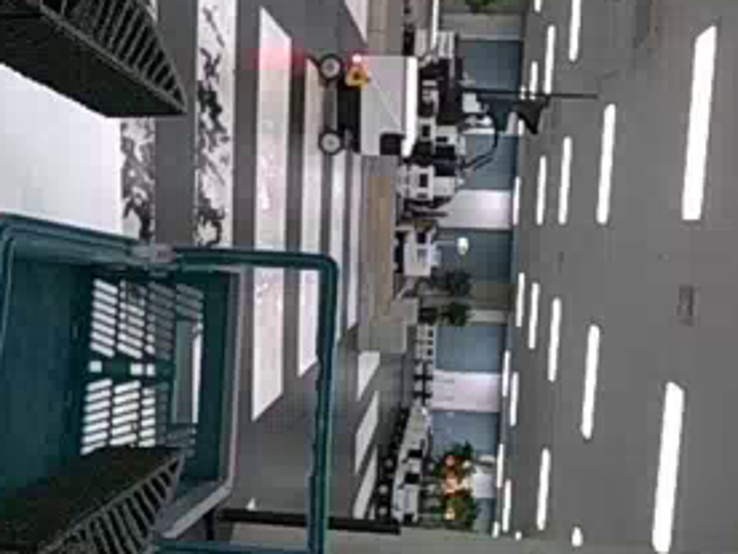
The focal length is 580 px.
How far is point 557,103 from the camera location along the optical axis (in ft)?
29.862

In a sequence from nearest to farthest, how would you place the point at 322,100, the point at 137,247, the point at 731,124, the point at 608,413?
the point at 137,247, the point at 731,124, the point at 322,100, the point at 608,413

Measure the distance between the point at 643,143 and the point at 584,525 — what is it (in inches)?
158.13

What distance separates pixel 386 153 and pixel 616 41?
330.0 cm

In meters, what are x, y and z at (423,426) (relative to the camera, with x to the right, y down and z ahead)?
(1.144, 3.100, 11.927)

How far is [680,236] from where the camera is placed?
403.7 cm

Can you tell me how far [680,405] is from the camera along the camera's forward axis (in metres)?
3.837

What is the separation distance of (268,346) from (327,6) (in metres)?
2.681

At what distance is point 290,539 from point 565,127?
7.232 m

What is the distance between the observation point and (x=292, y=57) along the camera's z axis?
143.81 inches

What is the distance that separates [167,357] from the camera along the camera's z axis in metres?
0.515

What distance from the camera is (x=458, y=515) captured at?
10111 millimetres

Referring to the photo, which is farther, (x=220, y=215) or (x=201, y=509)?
(x=220, y=215)

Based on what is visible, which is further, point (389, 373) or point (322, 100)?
point (389, 373)

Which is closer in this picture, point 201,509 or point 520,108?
point 201,509

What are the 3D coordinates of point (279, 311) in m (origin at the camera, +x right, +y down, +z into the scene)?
(-0.556, 0.219, 3.677)

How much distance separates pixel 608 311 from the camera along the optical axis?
5777 mm

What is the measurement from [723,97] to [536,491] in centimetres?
692.0

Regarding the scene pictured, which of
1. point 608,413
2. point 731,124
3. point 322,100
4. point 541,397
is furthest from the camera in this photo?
point 541,397

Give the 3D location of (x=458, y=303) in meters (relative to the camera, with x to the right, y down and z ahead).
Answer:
(2.035, 0.606, 13.033)

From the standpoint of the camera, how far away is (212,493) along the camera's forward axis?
0.468 meters

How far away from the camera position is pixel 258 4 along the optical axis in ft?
9.908

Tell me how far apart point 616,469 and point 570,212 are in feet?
12.353
